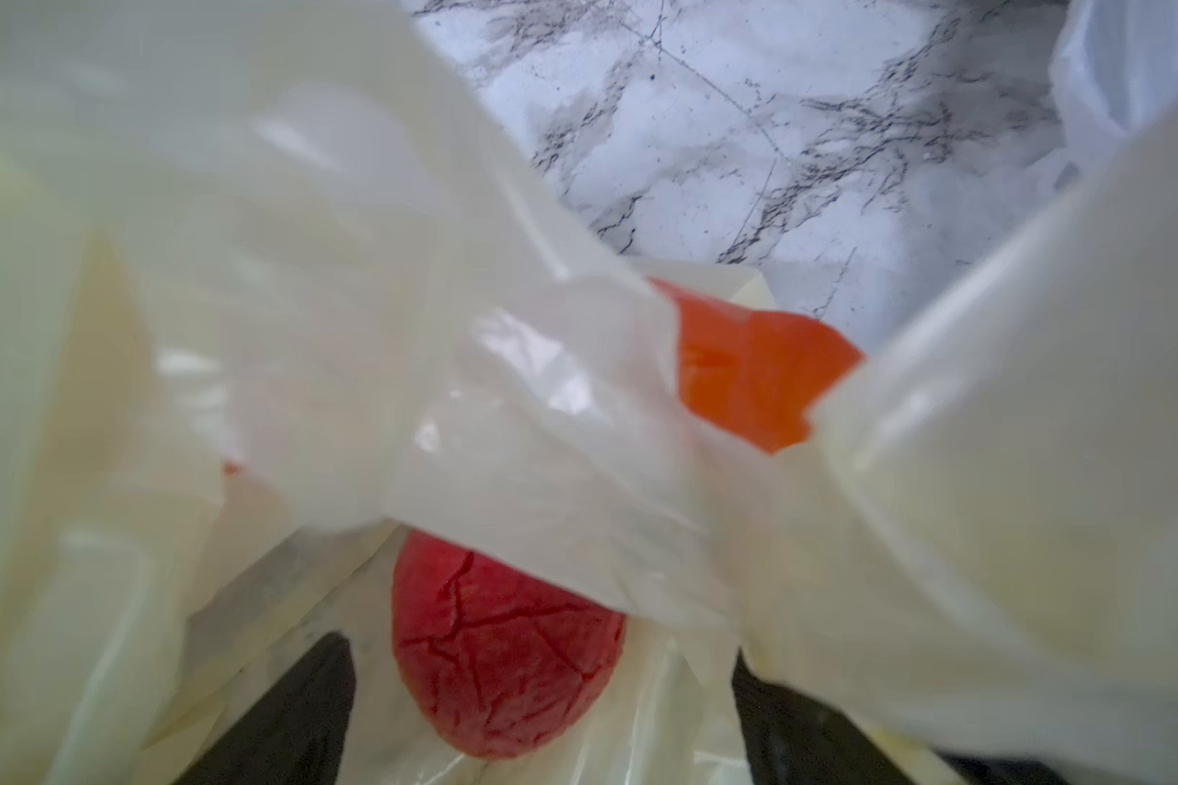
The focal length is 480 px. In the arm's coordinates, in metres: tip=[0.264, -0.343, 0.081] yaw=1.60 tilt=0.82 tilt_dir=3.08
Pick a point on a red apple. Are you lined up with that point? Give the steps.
Red apple: pixel (504, 660)
Going straight down, the gripper lands at: (526, 638)
Error right in the image ≈ -0.005 m
Error up in the image ≈ -0.005 m
Image right, in the arm's axes = (cos(yaw), sin(yaw)) = (cos(1.60), sin(1.60)) = (-0.029, 1.000)
Image up, in the arm's axes = (-sin(yaw), cos(yaw)) = (-1.000, -0.029)
Move = error right · image right + error up · image up = -0.005 · (-0.029, 1.000) + (-0.005) · (-1.000, -0.029) = (0.005, -0.005) m
Target = tip + move = (0.264, -0.343) + (0.005, -0.005) = (0.269, -0.348) m
Distance to move = √(0.005² + (-0.005)²) = 0.007 m
Lined up (within 0.02 m)? 0.007 < 0.02, so yes
